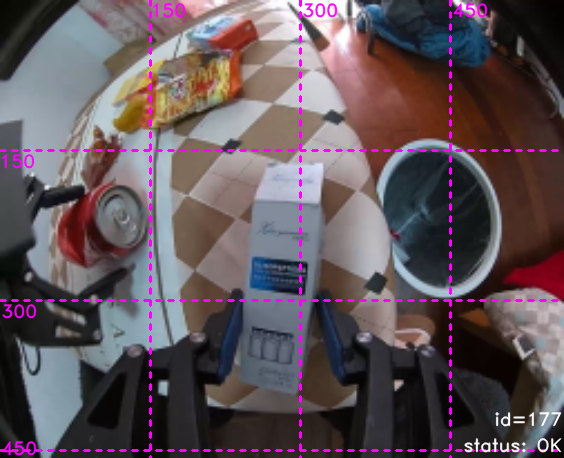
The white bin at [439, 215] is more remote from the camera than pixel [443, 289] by 167 mm.
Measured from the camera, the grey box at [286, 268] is 101 mm away.
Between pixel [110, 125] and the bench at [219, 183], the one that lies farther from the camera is pixel [110, 125].
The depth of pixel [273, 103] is 152 mm.
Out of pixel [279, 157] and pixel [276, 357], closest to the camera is pixel [276, 357].
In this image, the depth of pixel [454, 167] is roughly 282 mm.
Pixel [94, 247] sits 123 mm from the camera.
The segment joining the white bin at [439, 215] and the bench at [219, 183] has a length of 493 mm.
